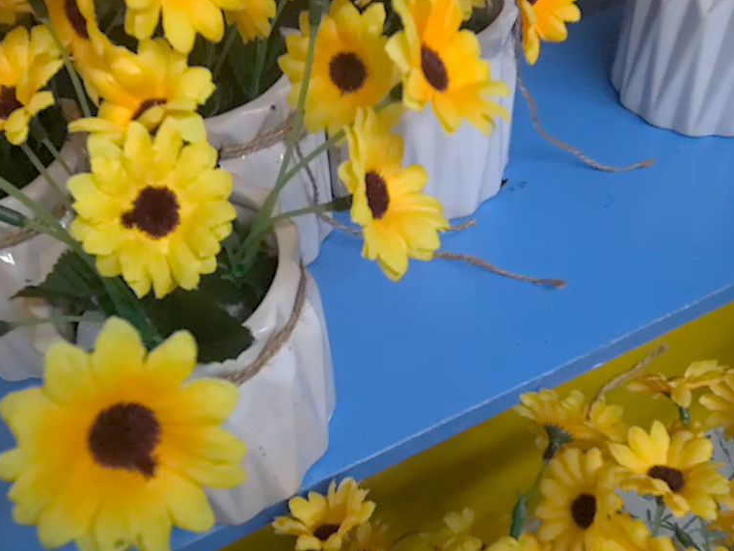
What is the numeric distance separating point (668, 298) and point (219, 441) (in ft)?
0.75

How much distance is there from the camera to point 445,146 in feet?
0.95

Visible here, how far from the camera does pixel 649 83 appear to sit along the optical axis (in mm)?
347

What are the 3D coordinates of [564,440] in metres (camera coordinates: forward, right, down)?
(0.248, 0.074, 0.060)

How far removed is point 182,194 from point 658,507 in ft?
0.62

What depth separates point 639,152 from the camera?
0.34 m

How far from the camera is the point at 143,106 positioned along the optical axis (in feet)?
0.54

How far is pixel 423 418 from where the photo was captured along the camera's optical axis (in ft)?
0.80

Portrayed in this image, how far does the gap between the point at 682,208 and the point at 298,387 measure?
0.21 m

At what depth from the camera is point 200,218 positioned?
15.7 cm

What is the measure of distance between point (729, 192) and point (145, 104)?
0.27m

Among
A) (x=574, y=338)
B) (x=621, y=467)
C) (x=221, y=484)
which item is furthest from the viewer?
(x=574, y=338)

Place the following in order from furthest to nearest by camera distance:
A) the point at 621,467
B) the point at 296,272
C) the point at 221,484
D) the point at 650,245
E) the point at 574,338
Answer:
1. the point at 650,245
2. the point at 574,338
3. the point at 621,467
4. the point at 296,272
5. the point at 221,484

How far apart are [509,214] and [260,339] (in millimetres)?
178

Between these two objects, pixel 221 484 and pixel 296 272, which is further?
pixel 296 272

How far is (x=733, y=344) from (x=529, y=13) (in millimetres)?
295

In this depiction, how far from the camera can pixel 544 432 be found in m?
0.25

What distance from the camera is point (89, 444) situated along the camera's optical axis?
0.331 ft

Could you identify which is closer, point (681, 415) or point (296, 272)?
point (296, 272)

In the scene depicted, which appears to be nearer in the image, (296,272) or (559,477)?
(296,272)

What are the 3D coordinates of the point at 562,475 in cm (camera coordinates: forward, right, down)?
(23.2, 6.9, 6.8)

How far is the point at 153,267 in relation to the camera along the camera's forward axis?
15.3 centimetres

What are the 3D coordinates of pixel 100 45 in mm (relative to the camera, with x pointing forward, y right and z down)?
(150, -62, -49)
